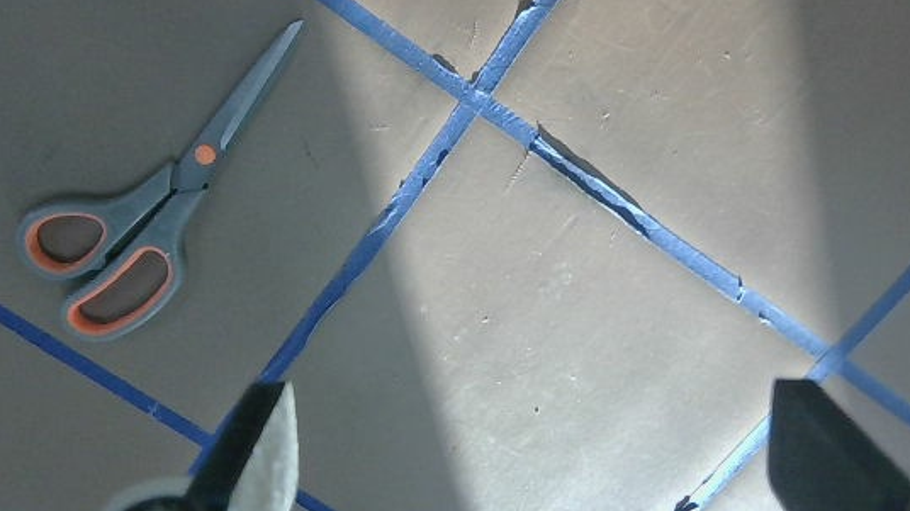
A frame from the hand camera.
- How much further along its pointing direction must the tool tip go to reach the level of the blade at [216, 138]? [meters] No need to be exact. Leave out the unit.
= 0.23
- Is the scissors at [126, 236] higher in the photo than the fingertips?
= yes
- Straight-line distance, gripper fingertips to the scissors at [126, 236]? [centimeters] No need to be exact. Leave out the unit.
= 30
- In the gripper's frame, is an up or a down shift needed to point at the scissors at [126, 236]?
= down
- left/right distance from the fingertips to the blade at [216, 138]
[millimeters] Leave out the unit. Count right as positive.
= -141
